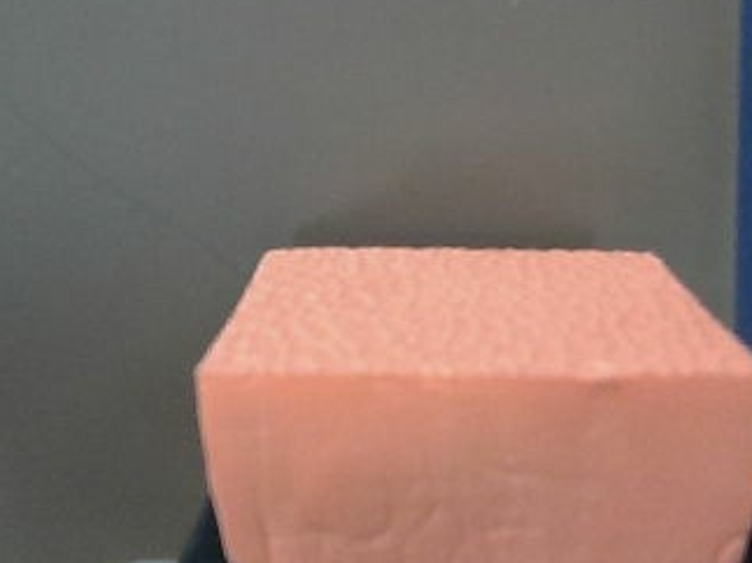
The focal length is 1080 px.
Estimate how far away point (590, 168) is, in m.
0.17
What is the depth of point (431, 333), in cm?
12.8
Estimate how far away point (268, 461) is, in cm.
11.8
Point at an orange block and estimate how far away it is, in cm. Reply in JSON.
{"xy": [485, 457], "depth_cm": 11.7}
